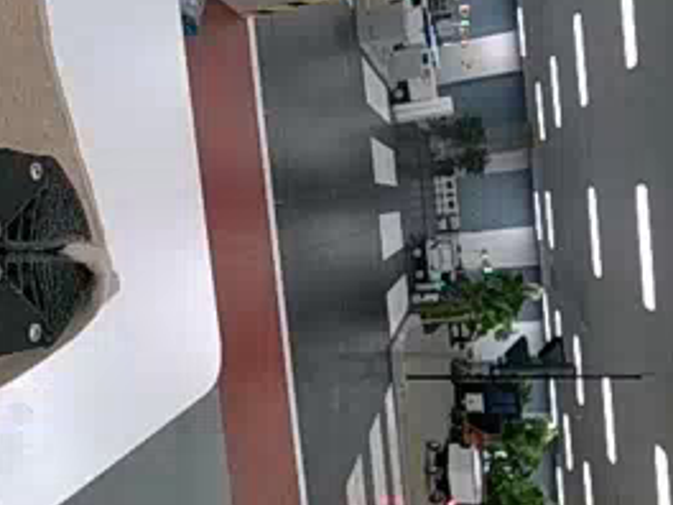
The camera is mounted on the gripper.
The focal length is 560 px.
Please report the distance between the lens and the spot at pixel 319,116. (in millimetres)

4489 mm

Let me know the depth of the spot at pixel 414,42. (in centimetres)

812.4 cm

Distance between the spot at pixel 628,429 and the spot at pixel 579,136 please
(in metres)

4.185 m

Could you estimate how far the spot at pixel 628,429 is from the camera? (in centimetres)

733.3 cm

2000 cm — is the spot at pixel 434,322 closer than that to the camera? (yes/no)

Yes

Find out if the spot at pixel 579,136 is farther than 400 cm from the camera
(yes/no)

Yes

